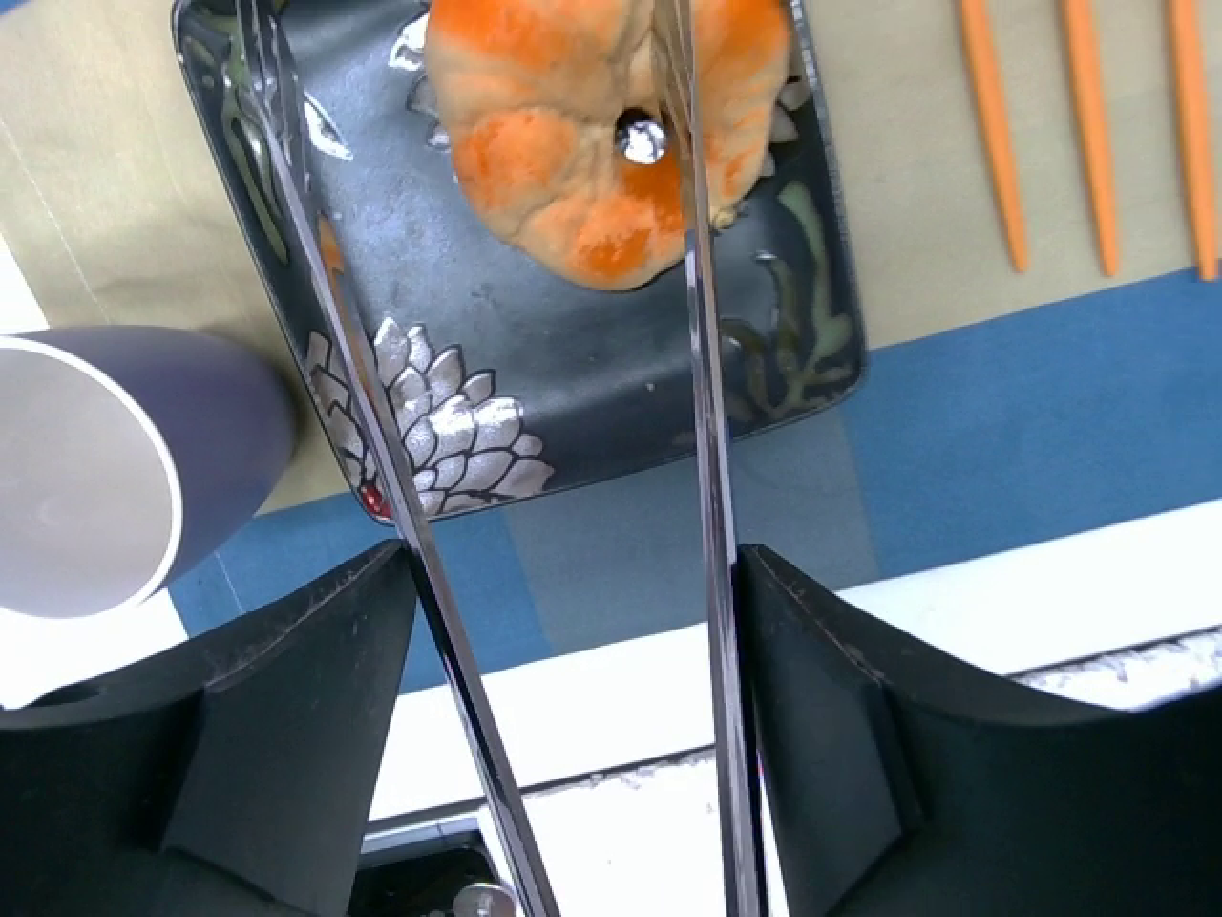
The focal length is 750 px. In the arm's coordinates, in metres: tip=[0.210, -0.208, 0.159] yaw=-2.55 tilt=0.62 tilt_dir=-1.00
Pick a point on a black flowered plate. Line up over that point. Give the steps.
Black flowered plate: at (575, 383)
Going straight down, the gripper lands at: (584, 425)
Offset right in the image ≈ -0.003 m
Offset up in the image ≈ 0.015 m
Image right, in the arm's axes = (cos(yaw), sin(yaw)) = (cos(-2.55), sin(-2.55)) = (-0.830, -0.558)
Image up, in the arm's axes = (-sin(yaw), cos(yaw)) = (0.558, -0.830)
Move = offset right × image right + offset up × image up = -0.003 × (-0.830, -0.558) + 0.015 × (0.558, -0.830) = (0.011, -0.011) m
New position = tip + move = (0.210, -0.208) + (0.011, -0.011) = (0.221, -0.219) m
Distance to move = √(0.011² + (-0.011)²) = 0.016 m
Lined up already (within 0.02 m)? 0.016 < 0.02, so yes
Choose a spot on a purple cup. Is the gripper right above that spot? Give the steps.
Purple cup: at (115, 461)
Going straight down, the gripper lands at: (584, 425)
Offset right in the image ≈ -0.167 m
Offset up in the image ≈ -0.010 m
Image right, in the arm's axes = (cos(yaw), sin(yaw)) = (cos(-2.55), sin(-2.55)) = (-0.830, -0.558)
Image up, in the arm's axes = (-sin(yaw), cos(yaw)) = (0.558, -0.830)
Move = offset right × image right + offset up × image up = -0.167 × (-0.830, -0.558) + (-0.010) × (0.558, -0.830) = (0.133, 0.101) m
New position = tip + move = (0.210, -0.208) + (0.133, 0.101) = (0.343, -0.107) m
Distance to move = √(0.133² + 0.101²) = 0.167 m
Lined up (within 0.02 m)? 0.167 ≥ 0.02, so no
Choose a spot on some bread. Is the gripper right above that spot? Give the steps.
Bread: at (611, 134)
Going straight down, the gripper lands at: (584, 425)
Offset right in the image ≈ 0.009 m
Offset up in the image ≈ 0.095 m
Image right, in the arm's axes = (cos(yaw), sin(yaw)) = (cos(-2.55), sin(-2.55)) = (-0.830, -0.558)
Image up, in the arm's axes = (-sin(yaw), cos(yaw)) = (0.558, -0.830)
Move = offset right × image right + offset up × image up = 0.009 × (-0.830, -0.558) + 0.095 × (0.558, -0.830) = (0.046, -0.084) m
New position = tip + move = (0.210, -0.208) + (0.046, -0.084) = (0.256, -0.292) m
Distance to move = √(0.046² + (-0.084)²) = 0.096 m
Lined up (within 0.02 m)? 0.096 ≥ 0.02, so no
